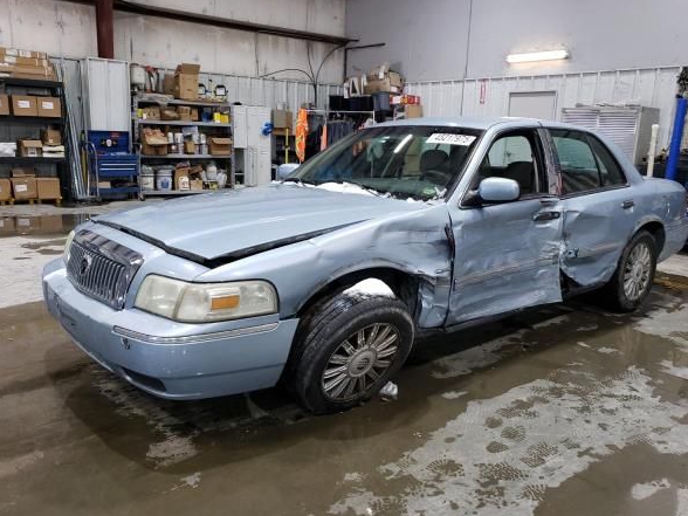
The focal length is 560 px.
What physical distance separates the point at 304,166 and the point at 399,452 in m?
2.09

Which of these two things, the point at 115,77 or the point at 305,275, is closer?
the point at 305,275

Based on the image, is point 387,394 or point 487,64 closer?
point 387,394

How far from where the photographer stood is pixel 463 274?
2927 mm

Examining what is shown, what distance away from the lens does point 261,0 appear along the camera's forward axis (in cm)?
1318

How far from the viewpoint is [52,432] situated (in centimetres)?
249

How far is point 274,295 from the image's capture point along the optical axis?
2278 mm

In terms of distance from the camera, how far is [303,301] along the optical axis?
237cm

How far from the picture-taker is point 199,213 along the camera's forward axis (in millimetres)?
2784

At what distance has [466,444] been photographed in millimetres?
2495

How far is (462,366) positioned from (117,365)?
1919 millimetres

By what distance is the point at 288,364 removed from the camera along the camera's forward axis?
245cm

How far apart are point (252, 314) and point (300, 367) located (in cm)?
36

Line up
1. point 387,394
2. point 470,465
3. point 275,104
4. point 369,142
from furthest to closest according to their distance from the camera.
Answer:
point 275,104
point 369,142
point 387,394
point 470,465

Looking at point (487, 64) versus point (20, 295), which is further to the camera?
point (487, 64)

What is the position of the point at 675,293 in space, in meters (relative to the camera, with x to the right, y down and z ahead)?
(3.03, 0.32, 5.09)

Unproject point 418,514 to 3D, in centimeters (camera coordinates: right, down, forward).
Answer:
(27, 92, 202)

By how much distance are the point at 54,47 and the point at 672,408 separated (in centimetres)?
1163

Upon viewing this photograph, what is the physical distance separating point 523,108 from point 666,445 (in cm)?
965

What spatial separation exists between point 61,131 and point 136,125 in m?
1.29

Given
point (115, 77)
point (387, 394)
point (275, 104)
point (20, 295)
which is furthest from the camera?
point (275, 104)

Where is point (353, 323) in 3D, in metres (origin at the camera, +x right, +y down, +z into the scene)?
(0.04, 0.29, 2.45)

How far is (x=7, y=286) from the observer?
472 cm
